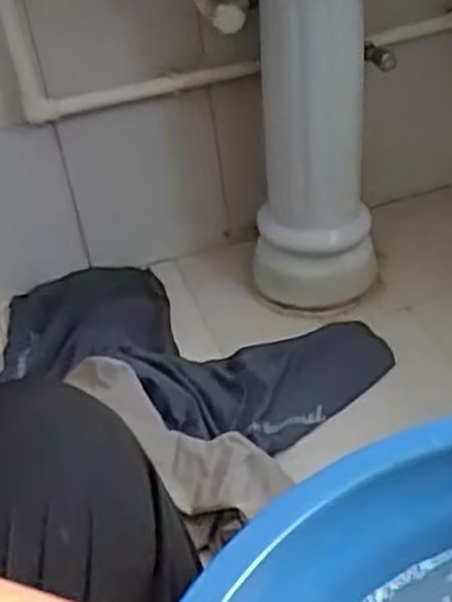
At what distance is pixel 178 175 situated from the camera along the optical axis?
141.6cm

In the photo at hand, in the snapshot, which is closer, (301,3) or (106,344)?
(301,3)

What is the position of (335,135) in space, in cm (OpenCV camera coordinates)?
(16.4, -24.9, 124.3)

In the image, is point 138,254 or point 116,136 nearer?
point 116,136

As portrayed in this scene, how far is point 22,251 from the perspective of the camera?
1.416 meters

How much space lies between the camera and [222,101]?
128.6cm

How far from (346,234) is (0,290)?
1.929ft

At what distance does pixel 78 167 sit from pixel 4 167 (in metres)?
0.116

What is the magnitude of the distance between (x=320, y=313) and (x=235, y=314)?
0.136 metres

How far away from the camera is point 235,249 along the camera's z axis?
59.34 inches

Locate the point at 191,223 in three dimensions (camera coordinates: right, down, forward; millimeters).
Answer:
(-61, -138, 1487)

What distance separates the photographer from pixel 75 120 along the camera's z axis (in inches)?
50.62

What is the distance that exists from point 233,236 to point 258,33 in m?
0.427

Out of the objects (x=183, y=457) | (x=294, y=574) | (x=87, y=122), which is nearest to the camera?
(x=294, y=574)

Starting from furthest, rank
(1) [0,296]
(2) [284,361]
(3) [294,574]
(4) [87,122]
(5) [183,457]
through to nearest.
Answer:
(1) [0,296] > (4) [87,122] > (2) [284,361] > (5) [183,457] > (3) [294,574]

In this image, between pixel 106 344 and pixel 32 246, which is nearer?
pixel 106 344

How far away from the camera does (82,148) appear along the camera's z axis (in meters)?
1.347

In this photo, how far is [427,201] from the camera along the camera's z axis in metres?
1.530

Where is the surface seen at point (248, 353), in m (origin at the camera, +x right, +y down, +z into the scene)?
(0.032, 0.073, 1.192)

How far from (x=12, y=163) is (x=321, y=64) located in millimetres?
511

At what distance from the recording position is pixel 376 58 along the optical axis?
1209mm

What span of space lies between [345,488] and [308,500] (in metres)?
0.024

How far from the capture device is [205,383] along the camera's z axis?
1165mm
